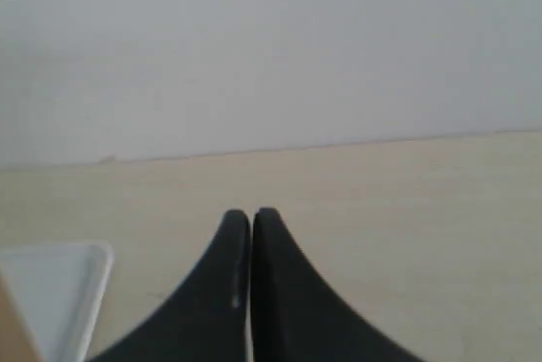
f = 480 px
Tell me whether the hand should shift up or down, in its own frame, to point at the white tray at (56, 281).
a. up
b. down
b. down
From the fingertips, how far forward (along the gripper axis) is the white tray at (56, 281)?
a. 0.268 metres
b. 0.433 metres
a. 0.268 metres
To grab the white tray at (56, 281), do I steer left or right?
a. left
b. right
a. left
